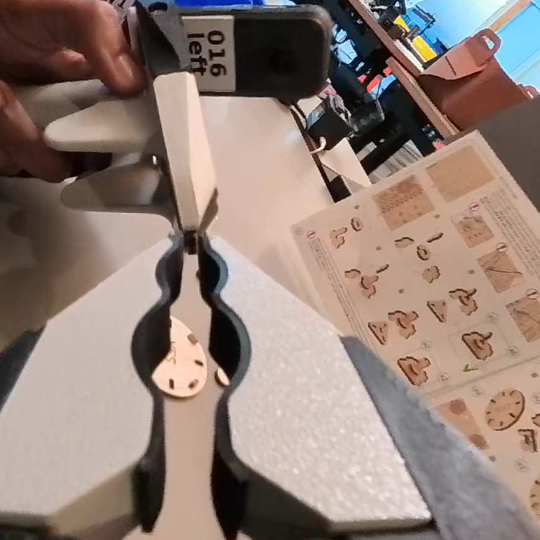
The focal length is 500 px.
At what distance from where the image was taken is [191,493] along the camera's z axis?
22.9cm

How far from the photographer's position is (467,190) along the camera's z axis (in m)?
0.426

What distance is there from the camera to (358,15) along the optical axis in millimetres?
2750

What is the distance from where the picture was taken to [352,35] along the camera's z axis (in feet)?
8.755

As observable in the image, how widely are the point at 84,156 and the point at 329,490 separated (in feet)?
0.664

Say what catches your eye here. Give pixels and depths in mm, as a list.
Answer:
- instruction sheet (501, 364): 382 mm

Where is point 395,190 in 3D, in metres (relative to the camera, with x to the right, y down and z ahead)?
(0.101, -0.066, 0.448)

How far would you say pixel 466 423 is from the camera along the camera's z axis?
374mm

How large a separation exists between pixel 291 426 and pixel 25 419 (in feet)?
0.134

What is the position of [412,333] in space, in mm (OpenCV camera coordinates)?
(105, 49, 407)

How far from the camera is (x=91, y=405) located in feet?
0.247

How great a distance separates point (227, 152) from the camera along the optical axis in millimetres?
502

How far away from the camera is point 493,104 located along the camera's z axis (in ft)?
7.699
